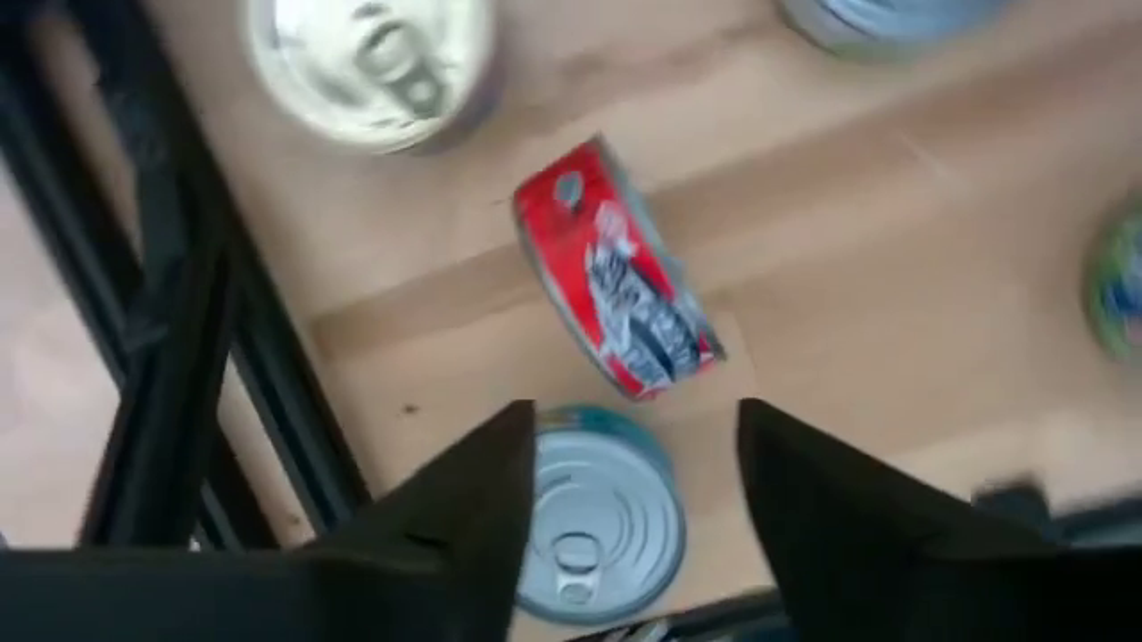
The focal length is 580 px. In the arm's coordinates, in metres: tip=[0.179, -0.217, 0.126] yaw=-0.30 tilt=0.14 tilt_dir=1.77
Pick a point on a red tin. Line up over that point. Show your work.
Red tin: at (616, 295)
Where the gripper would land: (625, 343)
Offset right in the image ≈ -0.003 m
Offset up in the image ≈ 0.015 m
Image right, in the arm's axes = (cos(yaw), sin(yaw)) = (cos(-0.30), sin(-0.30)) = (0.955, -0.296)
Image up, in the arm's axes = (-sin(yaw), cos(yaw)) = (0.296, 0.955)
Move = offset right × image right + offset up × image up = -0.003 × (0.955, -0.296) + 0.015 × (0.296, 0.955) = (0.002, 0.015) m
New position = tip + move = (0.179, -0.217) + (0.002, 0.015) = (0.181, -0.202) m
Length of the move = √(0.002² + 0.015²) = 0.015 m
Lined up before moving (within 0.02 m)? 0.015 < 0.02, so yes
